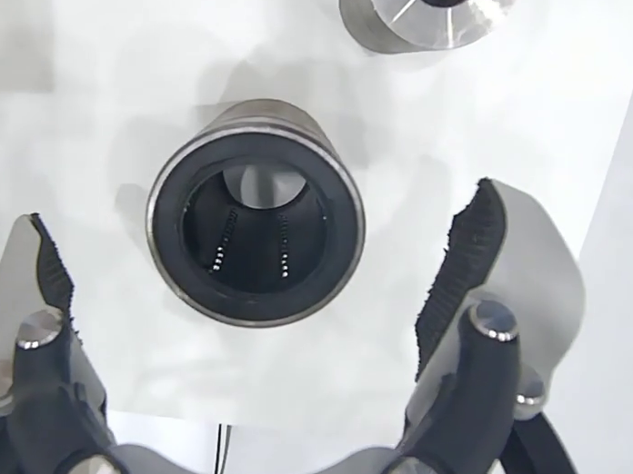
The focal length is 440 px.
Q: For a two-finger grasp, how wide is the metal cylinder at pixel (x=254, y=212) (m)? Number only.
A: 0.050
